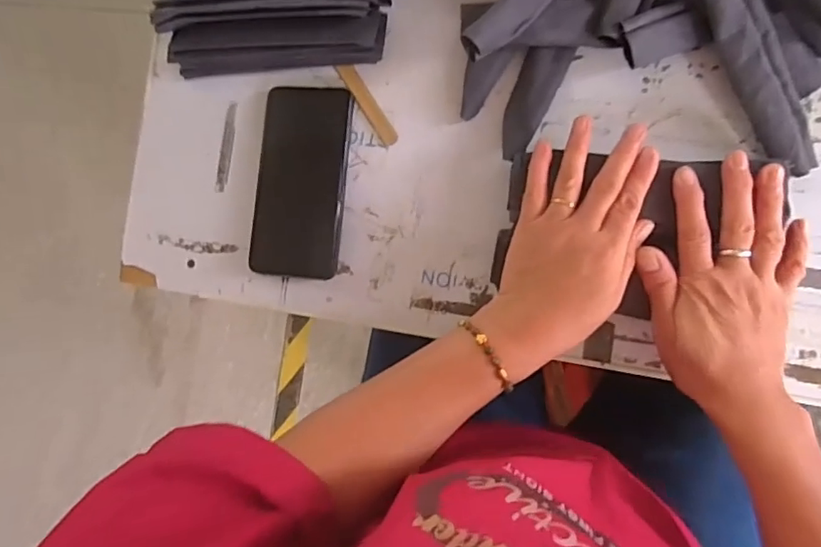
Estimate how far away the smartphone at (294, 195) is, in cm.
47.9
